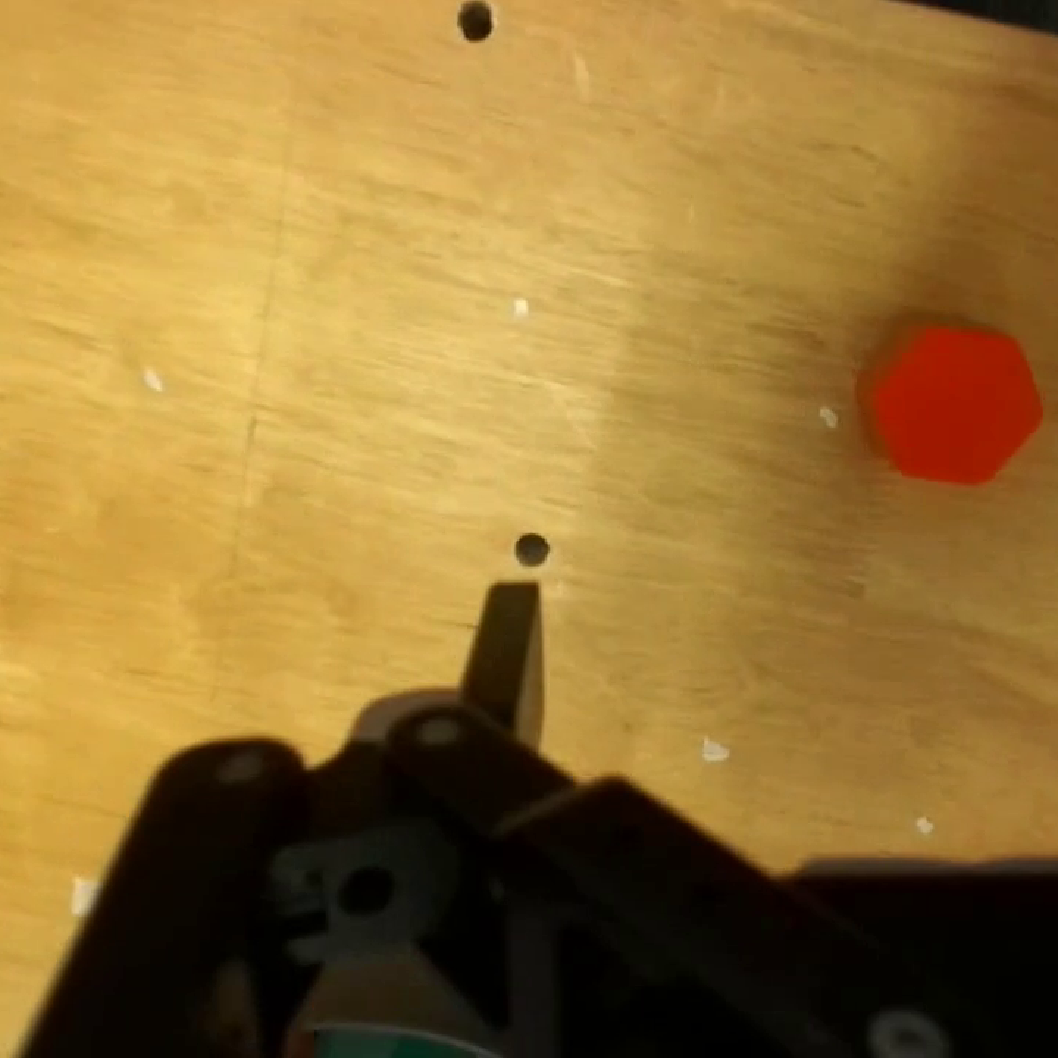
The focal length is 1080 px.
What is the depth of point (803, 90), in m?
0.26
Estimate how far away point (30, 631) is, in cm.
30.9
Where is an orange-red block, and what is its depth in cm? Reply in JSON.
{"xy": [947, 391], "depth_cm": 24.6}
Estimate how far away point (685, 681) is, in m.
0.30
